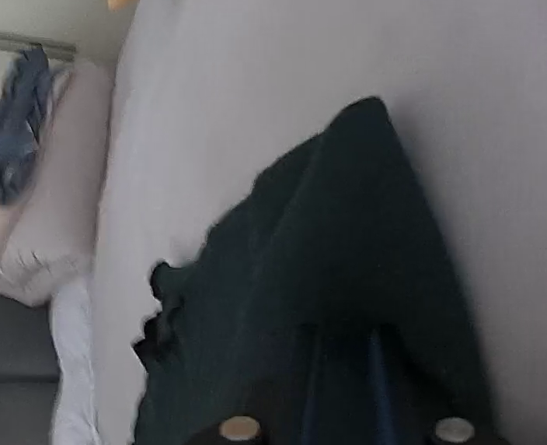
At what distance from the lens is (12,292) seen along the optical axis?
148.3 centimetres

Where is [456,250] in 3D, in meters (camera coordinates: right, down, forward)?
(0.039, 0.006, 0.096)

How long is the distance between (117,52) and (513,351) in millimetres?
2445

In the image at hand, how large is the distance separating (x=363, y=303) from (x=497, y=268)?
0.035 metres

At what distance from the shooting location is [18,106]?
1196mm

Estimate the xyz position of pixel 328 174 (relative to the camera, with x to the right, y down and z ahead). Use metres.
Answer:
(0.014, -0.012, 0.122)

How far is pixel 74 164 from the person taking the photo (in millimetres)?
1228

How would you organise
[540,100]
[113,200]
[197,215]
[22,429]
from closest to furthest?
1. [540,100]
2. [197,215]
3. [113,200]
4. [22,429]

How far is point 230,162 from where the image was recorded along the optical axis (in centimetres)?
25.1

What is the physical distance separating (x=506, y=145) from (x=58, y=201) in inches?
49.73

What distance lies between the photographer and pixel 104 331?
857mm

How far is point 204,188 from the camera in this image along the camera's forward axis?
0.291 meters

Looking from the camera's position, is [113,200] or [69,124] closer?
[113,200]

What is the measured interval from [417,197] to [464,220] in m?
0.014

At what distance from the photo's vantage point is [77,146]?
124.8cm

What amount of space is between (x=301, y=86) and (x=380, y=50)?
0.173ft

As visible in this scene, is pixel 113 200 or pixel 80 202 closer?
pixel 113 200

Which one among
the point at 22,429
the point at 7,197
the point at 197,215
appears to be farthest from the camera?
the point at 22,429

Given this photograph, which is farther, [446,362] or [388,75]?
[388,75]

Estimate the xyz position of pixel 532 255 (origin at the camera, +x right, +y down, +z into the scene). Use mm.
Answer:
(46, 6, 78)

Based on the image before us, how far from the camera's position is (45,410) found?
1.399 metres

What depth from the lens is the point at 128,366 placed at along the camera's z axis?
56.2 centimetres
